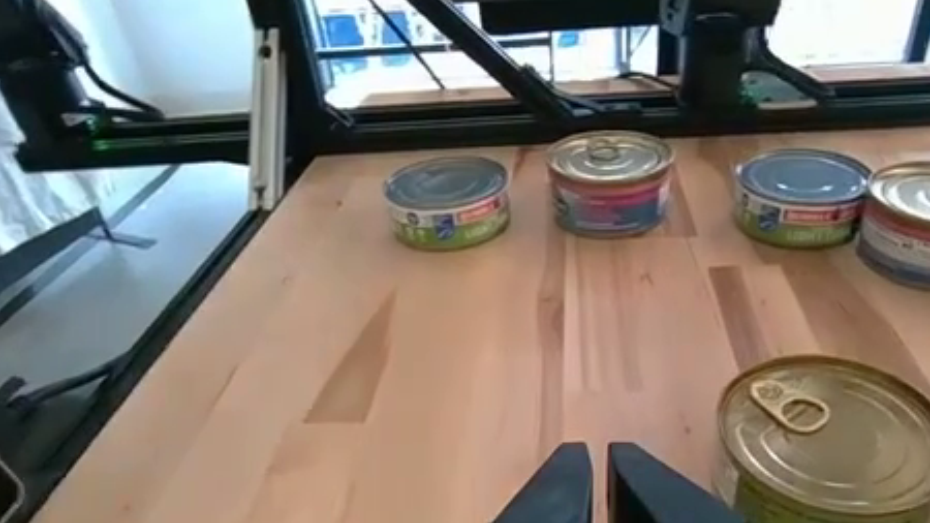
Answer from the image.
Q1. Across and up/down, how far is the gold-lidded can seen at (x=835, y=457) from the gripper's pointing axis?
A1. right 0.095 metres, then down 0.063 metres

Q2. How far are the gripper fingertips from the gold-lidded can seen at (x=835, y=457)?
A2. 0.164 metres

